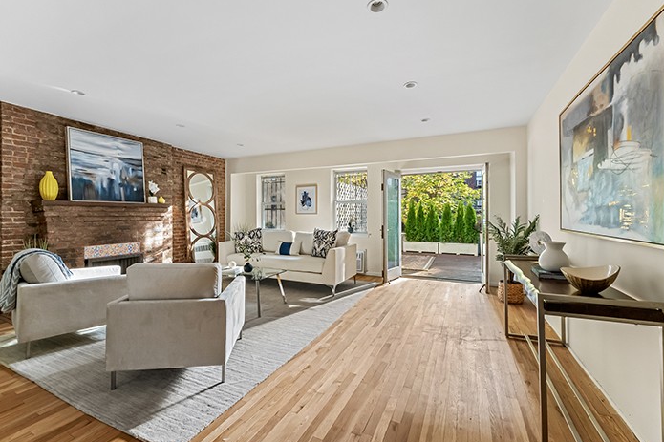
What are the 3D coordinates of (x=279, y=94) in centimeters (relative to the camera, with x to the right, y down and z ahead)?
(-56, -135, 326)

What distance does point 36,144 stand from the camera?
383 cm

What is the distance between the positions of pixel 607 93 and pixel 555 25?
25.4 inches

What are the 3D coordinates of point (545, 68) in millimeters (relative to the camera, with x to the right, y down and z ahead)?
(1869, -1342, 2723)

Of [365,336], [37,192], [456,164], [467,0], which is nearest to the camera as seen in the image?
[467,0]

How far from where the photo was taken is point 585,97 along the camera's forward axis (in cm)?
217

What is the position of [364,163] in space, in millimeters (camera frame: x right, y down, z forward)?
(585, -1037, 5566)

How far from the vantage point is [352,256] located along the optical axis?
16.7 feet

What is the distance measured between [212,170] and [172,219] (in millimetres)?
1430

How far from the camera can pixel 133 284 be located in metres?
2.06

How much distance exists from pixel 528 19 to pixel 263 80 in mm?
2148

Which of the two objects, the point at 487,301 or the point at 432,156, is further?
the point at 432,156

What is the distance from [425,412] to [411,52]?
8.39 ft

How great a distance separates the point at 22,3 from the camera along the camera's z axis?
72.8 inches

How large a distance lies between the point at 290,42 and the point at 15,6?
1702mm

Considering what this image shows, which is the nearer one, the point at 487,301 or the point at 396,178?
the point at 487,301

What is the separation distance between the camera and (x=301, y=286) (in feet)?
16.5

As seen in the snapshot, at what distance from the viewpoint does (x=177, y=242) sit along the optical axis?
5829mm

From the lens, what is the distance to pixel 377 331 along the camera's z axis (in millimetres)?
3112

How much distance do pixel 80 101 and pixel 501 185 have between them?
19.7ft

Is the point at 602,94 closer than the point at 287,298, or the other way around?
the point at 602,94

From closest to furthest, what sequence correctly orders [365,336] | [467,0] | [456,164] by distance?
[467,0] < [365,336] < [456,164]

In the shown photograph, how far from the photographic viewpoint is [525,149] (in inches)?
174
